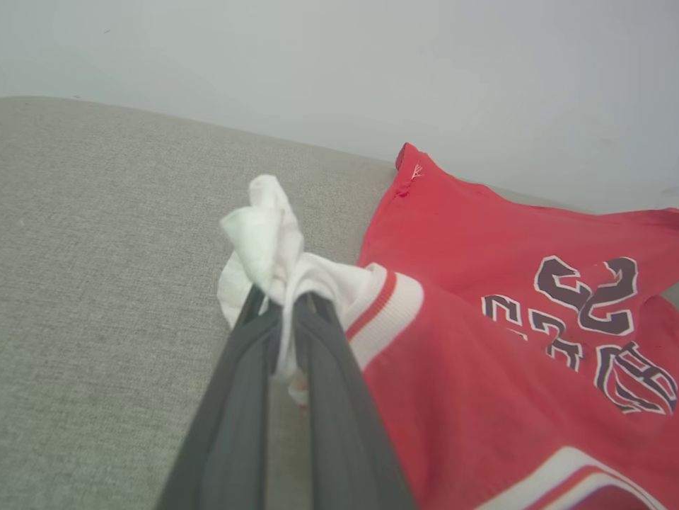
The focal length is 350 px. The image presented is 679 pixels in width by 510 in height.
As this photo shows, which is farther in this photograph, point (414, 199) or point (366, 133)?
point (366, 133)

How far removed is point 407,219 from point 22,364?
0.932 feet

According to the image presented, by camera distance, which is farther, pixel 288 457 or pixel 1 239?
pixel 1 239

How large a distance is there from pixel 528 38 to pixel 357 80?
261 mm

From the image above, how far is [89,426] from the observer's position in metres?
0.133

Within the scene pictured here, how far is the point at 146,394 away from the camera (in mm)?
149

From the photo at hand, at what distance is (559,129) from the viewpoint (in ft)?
2.044

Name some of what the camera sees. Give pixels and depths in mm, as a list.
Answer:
- pale wall (344, 64): 526 mm

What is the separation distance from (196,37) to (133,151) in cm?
30.1

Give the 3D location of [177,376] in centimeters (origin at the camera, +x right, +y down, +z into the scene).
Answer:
(-7.8, 5.8, 15.9)

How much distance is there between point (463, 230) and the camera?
1.056 ft

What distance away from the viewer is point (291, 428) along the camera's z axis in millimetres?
157

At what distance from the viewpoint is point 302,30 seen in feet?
1.611

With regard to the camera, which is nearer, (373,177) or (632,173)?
(373,177)

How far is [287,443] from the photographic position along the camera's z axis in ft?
0.505

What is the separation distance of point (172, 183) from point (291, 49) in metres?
0.354

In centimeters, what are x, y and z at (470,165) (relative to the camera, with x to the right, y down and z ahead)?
(23.6, -16.3, 65.1)

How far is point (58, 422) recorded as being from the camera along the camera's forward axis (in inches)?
5.13
